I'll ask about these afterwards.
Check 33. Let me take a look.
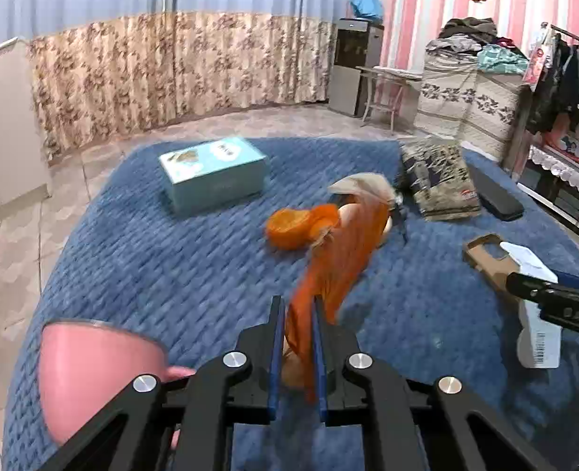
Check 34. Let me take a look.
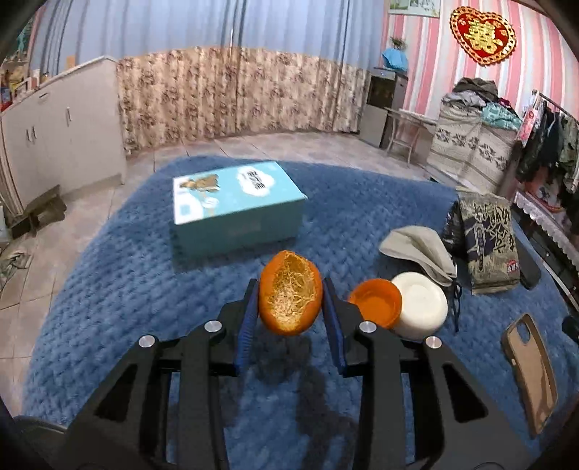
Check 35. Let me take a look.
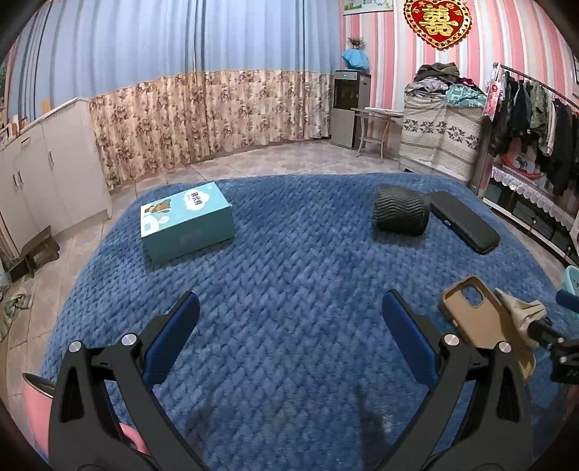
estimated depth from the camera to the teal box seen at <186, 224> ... 8.7 inches.
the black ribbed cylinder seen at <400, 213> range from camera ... 9.9 inches.
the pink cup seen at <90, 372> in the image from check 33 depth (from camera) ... 3.9 inches.
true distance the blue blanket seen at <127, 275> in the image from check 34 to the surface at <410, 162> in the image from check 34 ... 103.4 inches.
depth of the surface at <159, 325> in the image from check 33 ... 7.6 inches.
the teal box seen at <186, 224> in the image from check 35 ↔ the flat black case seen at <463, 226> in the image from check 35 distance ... 14.9 inches.
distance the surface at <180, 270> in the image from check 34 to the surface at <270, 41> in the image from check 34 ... 93.2 inches.
